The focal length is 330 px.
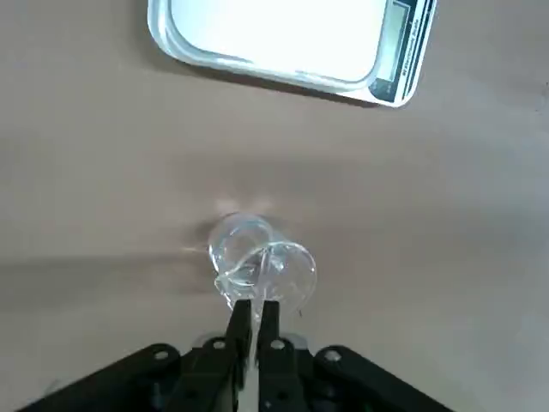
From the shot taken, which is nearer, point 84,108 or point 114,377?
point 114,377

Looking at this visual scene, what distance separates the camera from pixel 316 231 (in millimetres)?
292

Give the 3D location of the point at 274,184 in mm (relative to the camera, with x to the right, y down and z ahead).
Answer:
(-1, -20, 264)

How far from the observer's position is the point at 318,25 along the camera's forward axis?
0.682ft

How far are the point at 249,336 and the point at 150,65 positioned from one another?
0.571ft

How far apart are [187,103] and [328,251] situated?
0.17 m

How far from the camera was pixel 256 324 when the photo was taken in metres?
0.17

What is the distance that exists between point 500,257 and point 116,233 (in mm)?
432

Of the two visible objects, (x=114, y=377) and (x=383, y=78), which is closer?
(x=114, y=377)

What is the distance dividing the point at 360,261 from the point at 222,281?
0.16m

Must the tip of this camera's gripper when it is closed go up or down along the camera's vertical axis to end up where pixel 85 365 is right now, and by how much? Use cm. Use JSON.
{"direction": "down", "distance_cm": 6.4}

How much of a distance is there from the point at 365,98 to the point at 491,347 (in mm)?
419

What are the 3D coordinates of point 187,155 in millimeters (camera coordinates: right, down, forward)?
(-62, -38, 232)

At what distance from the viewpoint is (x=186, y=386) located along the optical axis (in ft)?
0.27

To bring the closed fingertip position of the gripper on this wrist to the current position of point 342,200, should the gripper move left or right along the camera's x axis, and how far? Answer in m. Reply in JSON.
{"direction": "right", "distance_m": 0.067}

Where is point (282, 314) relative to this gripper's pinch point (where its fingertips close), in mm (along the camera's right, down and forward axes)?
(14, 44, 146)

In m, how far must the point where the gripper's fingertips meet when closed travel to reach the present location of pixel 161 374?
0.06

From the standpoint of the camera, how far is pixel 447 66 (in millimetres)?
298

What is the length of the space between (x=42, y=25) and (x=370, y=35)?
0.20 meters

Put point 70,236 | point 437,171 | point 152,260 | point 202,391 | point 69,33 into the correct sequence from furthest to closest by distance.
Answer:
point 437,171
point 152,260
point 70,236
point 69,33
point 202,391

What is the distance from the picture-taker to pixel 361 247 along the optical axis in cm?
31.8

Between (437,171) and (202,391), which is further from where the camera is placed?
(437,171)

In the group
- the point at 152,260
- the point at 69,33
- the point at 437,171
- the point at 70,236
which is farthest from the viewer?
the point at 437,171

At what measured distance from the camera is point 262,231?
0.865ft

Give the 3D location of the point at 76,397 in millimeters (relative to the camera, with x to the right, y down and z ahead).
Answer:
(-51, 48, 84)

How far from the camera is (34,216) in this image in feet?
0.68

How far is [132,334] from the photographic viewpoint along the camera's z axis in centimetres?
25.3
